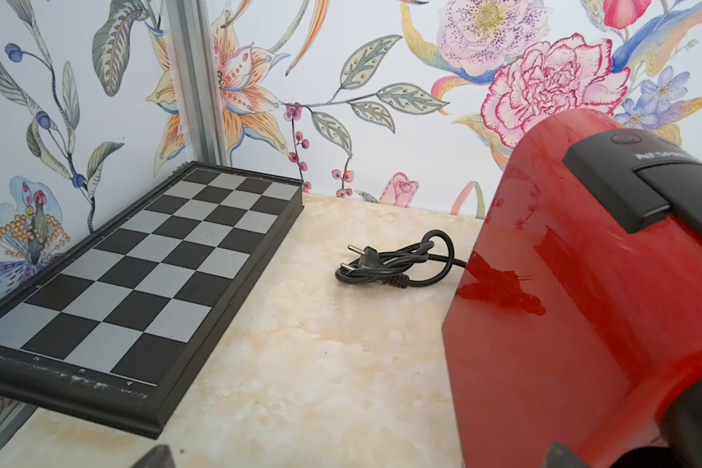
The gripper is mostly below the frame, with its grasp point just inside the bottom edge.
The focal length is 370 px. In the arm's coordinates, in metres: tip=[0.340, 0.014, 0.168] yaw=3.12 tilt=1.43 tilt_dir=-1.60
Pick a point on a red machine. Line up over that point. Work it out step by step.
Red machine: at (649, 301)
Going straight down, the gripper lands: below the image
Error right in the image ≈ 0.101 m
Error up in the image ≈ 0.050 m
Image right, in the arm's axes = (cos(yaw), sin(yaw)) = (cos(3.12), sin(3.12)) = (-1.000, 0.022)
Image up, in the arm's axes = (-sin(yaw), cos(yaw)) = (-0.022, -1.000)
Move = error right × image right + error up × image up = 0.101 × (-1.000, 0.022) + 0.050 × (-0.022, -1.000) = (-0.102, -0.048) m
Target = tip + move = (0.340, 0.014) + (-0.102, -0.048) = (0.238, -0.034) m
Length of the move = √((-0.102)² + (-0.048)²) = 0.113 m
Already lined up (within 0.02 m)? 0.113 ≥ 0.02, so no
